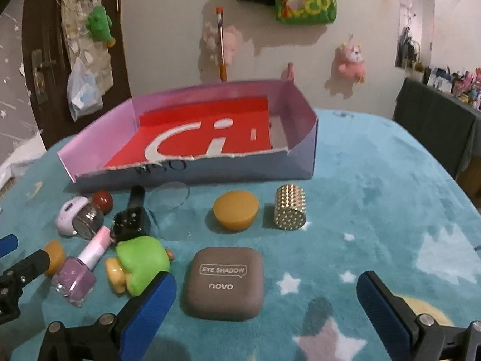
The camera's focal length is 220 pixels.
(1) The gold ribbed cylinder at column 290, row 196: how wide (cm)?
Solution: 2.3 cm
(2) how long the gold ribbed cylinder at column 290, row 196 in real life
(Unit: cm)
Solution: 3.7 cm
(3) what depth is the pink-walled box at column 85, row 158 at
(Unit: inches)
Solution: 9.0 in
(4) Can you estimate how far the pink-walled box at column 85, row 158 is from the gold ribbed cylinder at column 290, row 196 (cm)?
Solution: 29.2 cm
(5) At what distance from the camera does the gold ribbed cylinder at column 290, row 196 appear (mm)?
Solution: 171 mm
